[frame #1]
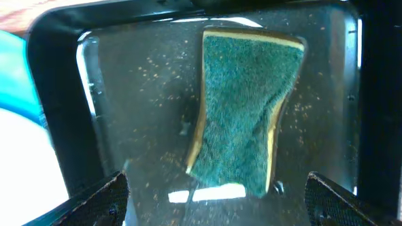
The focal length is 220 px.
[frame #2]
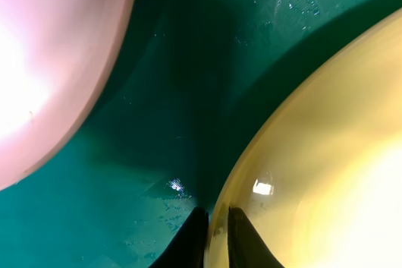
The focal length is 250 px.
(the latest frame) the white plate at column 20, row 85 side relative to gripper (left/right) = left
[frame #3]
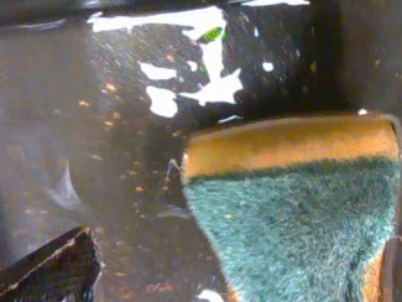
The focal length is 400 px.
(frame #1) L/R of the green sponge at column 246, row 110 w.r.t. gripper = right
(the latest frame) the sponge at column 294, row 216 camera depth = 0.100 m
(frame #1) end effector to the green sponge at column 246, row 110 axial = 0.039 m
